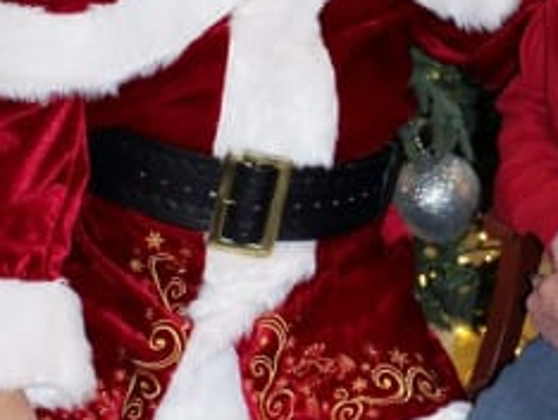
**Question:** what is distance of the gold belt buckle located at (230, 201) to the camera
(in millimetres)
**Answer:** Approximately 1968 mm.

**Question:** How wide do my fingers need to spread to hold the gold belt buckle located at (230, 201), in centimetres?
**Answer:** Approximately 7 cm.

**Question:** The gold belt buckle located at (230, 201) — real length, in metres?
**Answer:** Approximately 0.10 m.

